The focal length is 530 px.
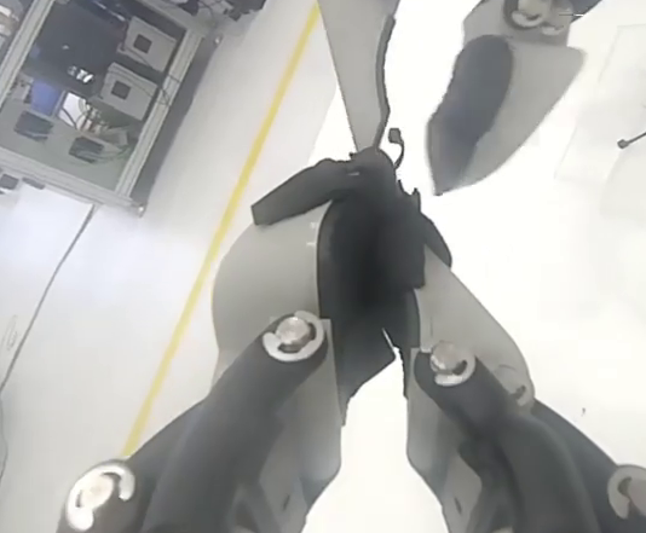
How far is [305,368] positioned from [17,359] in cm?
455.3

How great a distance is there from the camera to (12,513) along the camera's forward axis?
307.5cm

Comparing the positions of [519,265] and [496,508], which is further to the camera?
[519,265]

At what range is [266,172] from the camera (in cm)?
223.4

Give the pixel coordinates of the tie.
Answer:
(392, 139)

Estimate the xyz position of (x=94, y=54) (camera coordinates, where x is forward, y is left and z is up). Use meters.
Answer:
(3.179, 1.298, 1.252)

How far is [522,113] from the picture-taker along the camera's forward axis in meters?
0.118

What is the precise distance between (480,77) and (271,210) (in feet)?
0.183

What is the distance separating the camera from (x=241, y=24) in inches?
121.98

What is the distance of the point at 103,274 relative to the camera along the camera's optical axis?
3.353 m

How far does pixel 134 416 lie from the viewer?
2.405 m

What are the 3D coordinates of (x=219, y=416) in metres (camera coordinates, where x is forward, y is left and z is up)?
(0.083, 0.014, -0.021)

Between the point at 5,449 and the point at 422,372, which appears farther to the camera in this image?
the point at 5,449

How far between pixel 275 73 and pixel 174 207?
89.7cm

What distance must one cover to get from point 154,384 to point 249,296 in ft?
7.871

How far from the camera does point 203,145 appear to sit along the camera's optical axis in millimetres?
2878

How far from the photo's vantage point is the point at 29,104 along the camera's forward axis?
3086mm
